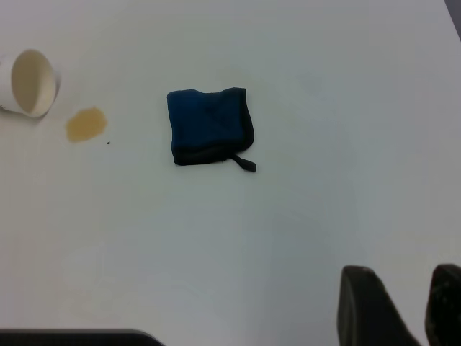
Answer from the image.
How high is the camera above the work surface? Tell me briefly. It's 45.4 cm up.
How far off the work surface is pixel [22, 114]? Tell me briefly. Its height is 0.0 cm.
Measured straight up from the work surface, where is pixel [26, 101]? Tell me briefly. Its height is 2.4 cm.
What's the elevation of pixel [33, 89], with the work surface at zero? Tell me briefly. Its height is 2.3 cm.
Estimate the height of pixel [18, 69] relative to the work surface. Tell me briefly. It's 6.8 cm up.
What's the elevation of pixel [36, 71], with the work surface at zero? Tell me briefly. It's 4.0 cm up.
